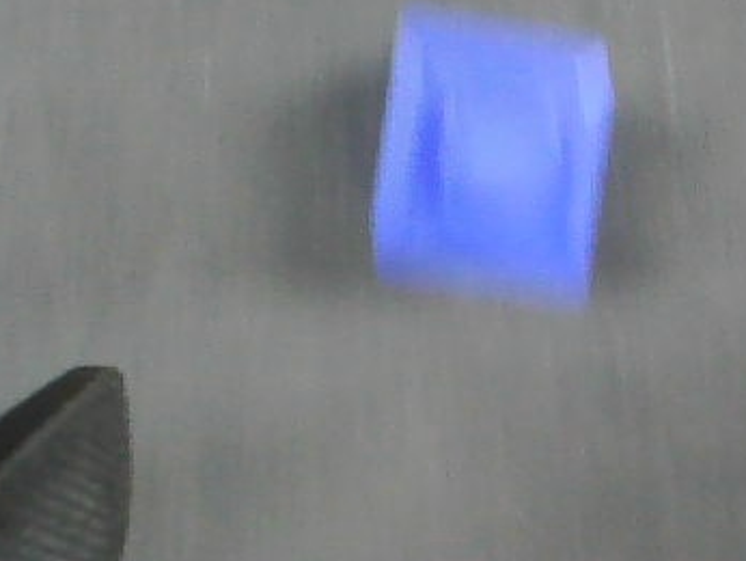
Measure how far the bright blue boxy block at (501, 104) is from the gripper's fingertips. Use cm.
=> 10.3
